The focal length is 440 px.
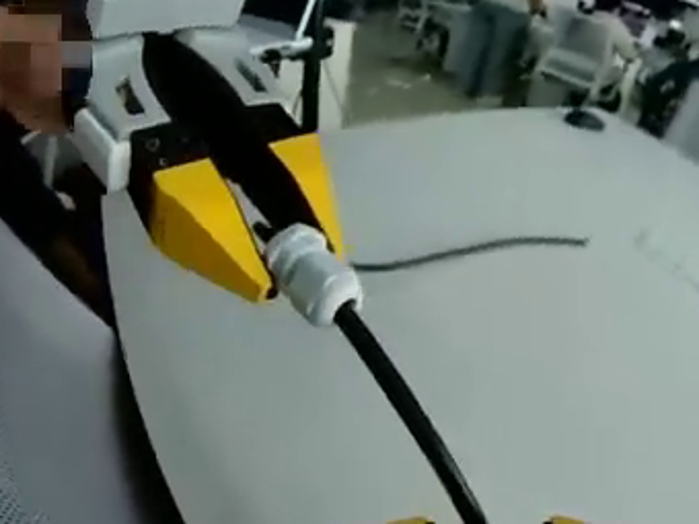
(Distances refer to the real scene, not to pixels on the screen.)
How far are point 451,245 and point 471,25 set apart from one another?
141.08 inches

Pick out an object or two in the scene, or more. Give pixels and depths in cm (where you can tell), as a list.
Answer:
- cable [412,418]
- gland [311,270]: 12.1 cm

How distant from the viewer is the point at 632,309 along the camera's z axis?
1.224ft

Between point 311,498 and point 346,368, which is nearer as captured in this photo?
point 311,498

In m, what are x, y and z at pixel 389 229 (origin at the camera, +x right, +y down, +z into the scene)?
(0.042, -0.035, 0.465)

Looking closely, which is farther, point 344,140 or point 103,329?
point 344,140

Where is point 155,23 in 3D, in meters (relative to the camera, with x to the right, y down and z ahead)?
(-0.087, -0.098, 0.149)

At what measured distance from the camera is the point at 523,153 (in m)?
0.676

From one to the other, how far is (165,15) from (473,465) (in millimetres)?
300

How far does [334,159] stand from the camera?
601mm

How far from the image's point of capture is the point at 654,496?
21.5 cm

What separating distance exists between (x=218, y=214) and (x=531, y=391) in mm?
271

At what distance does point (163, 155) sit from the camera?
4.90 inches

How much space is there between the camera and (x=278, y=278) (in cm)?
12.5

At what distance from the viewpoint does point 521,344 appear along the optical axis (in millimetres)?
337

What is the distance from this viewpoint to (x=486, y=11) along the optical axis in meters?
3.092

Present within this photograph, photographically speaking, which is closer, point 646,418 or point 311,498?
point 311,498

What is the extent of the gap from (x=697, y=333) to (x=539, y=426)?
0.243 meters
